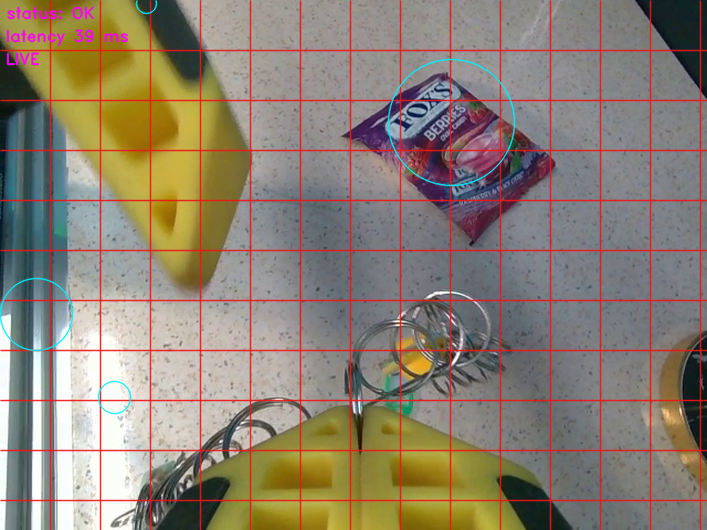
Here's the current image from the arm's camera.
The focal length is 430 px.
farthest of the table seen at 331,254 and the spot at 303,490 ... table seen at 331,254
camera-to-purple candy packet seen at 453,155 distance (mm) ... 400
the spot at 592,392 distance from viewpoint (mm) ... 352
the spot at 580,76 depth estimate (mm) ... 506
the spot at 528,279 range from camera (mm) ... 388
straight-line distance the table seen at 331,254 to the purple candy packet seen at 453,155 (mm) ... 147
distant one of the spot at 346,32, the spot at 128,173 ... spot at 346,32
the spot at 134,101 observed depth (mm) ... 70
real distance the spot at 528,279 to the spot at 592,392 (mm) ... 106
